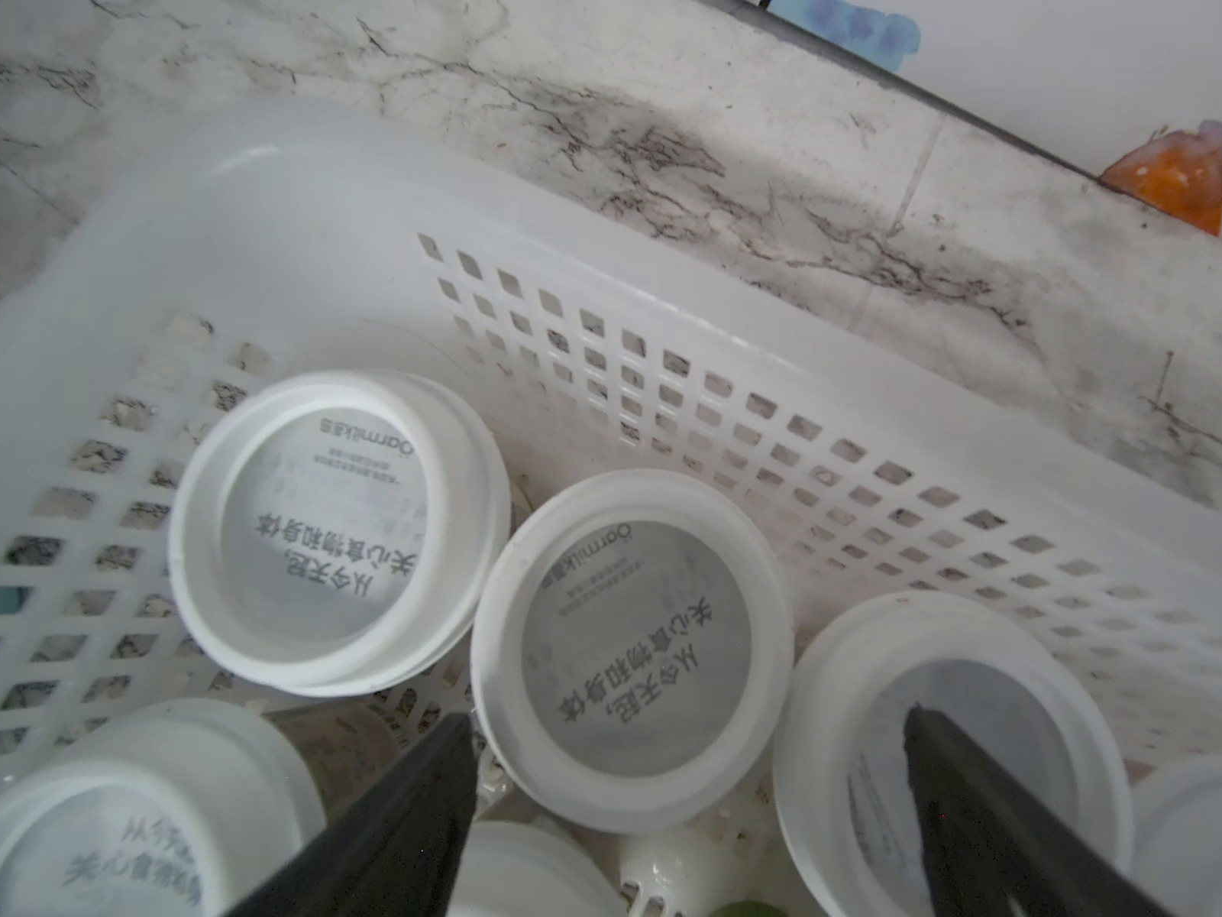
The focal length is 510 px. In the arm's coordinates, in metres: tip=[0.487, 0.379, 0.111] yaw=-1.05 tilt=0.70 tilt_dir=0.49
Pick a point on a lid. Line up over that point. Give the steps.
Lid: at (652, 571)
Going straight down, the gripper lands at: (681, 736)
Error right in the picture ≈ -0.007 m
Error up in the picture ≈ 0.030 m
Picture right, in the arm's axes = (cos(yaw), sin(yaw)) = (cos(-1.05), sin(-1.05)) = (0.498, -0.867)
Picture up, in the arm's axes = (-sin(yaw), cos(yaw)) = (0.867, 0.498)
Move = error right × picture right + error up × picture up = -0.007 × (0.498, -0.867) + 0.030 × (0.867, 0.498) = (0.023, 0.021) m
New position = tip + move = (0.487, 0.379) + (0.023, 0.021) = (0.510, 0.400) m
Length of the move = √(0.023² + 0.021²) = 0.031 m
Lined up already (within 0.02 m)? 0.031 ≥ 0.02, so no
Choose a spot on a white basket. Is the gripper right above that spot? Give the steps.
White basket: at (305, 243)
Going straight down, the gripper lands at: (681, 736)
Error right in the picture ≈ -0.082 m
Error up in the picture ≈ 0.093 m
Picture right, in the arm's axes = (cos(yaw), sin(yaw)) = (cos(-1.05), sin(-1.05)) = (0.498, -0.867)
Picture up, in the arm's axes = (-sin(yaw), cos(yaw)) = (0.867, 0.498)
Move = error right × picture right + error up × picture up = -0.082 × (0.498, -0.867) + 0.093 × (0.867, 0.498) = (0.040, 0.117) m
New position = tip + move = (0.487, 0.379) + (0.040, 0.117) = (0.527, 0.496) m
Length of the move = √(0.040² + 0.117²) = 0.124 m
Lined up (within 0.02 m)? 0.124 ≥ 0.02, so no
